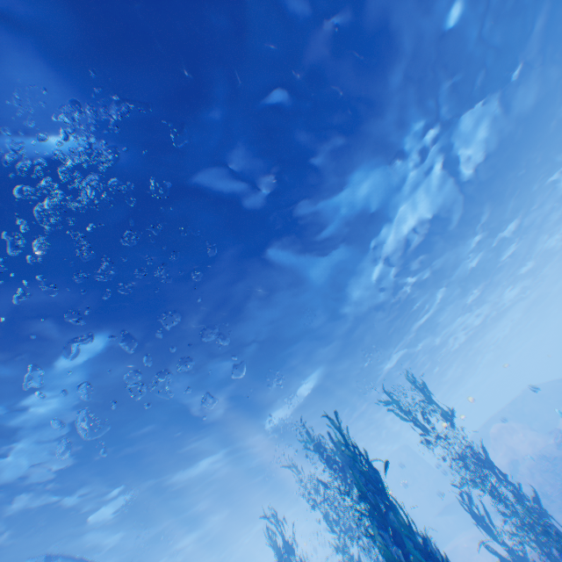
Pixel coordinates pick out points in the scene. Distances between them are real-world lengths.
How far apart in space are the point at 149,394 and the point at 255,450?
11491 mm

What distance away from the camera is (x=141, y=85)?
5.76 m

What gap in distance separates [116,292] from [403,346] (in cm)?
2112

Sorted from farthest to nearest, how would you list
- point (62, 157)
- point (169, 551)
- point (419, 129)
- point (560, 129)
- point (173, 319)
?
point (169, 551)
point (560, 129)
point (419, 129)
point (173, 319)
point (62, 157)

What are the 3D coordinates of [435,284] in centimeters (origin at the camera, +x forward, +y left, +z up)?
(1881, -1032, -26)

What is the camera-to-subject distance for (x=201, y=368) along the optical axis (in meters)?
11.7

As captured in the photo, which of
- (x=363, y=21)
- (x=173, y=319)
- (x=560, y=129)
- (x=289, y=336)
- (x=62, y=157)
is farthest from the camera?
(x=560, y=129)

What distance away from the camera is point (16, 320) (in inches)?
279

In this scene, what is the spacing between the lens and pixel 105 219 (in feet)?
22.4

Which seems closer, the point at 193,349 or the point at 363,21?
the point at 363,21

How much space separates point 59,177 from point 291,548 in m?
14.3

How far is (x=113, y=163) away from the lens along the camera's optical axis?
6266mm

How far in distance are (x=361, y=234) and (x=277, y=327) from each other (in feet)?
18.0

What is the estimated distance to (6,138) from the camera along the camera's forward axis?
5.23 metres

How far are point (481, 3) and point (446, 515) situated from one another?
41.8 m

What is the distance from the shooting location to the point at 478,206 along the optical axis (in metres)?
15.7

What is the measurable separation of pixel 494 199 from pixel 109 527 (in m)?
28.3

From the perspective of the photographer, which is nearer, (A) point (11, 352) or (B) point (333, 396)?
(A) point (11, 352)

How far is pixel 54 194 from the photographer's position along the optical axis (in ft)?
19.9

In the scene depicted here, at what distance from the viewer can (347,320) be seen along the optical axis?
1559cm

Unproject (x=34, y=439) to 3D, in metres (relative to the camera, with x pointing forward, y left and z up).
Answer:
(9.46, 8.29, -5.34)

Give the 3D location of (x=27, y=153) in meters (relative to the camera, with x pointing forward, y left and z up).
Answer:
(5.48, 4.94, 2.49)

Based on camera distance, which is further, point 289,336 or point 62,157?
point 289,336
